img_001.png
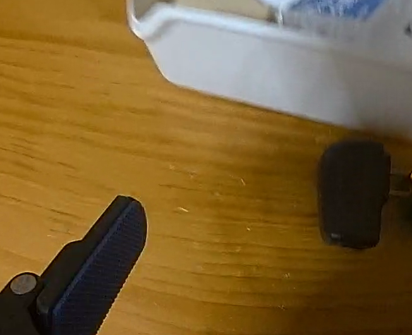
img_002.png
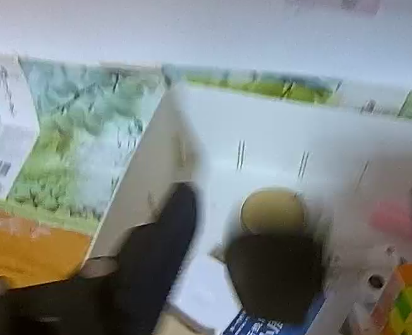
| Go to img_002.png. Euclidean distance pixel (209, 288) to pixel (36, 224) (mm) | 174 |
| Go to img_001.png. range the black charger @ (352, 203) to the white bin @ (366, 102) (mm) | 54 |
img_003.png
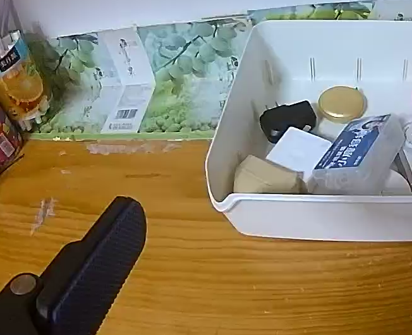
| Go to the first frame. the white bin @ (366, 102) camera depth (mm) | 189 |
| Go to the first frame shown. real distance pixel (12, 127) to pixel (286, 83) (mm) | 182 |
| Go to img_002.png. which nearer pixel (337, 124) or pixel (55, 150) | pixel (337, 124) |
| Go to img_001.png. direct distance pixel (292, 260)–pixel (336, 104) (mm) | 90 |
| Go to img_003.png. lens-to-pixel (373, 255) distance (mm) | 321 |
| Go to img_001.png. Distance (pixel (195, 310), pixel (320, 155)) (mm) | 115 |
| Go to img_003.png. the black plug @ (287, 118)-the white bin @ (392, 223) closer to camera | white bin |
